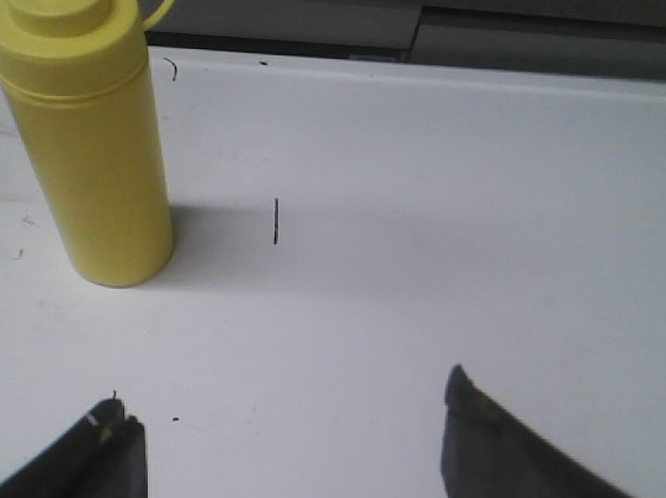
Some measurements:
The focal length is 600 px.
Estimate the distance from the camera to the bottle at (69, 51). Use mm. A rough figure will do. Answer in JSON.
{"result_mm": 227}
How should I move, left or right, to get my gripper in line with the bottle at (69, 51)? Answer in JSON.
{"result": "left"}
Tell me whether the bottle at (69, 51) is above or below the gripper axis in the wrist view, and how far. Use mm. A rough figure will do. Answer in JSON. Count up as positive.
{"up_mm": 69}
